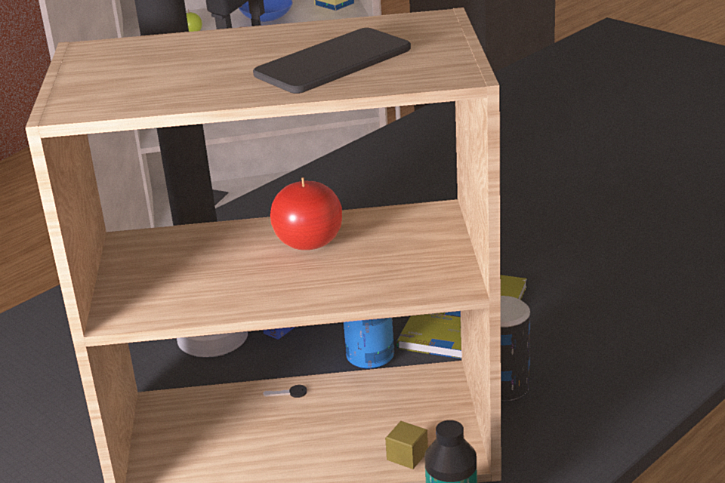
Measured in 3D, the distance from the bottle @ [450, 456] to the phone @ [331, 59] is 1.4 ft.
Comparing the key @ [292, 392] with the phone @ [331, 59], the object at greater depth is the key.
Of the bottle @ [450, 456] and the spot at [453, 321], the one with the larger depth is the spot at [453, 321].
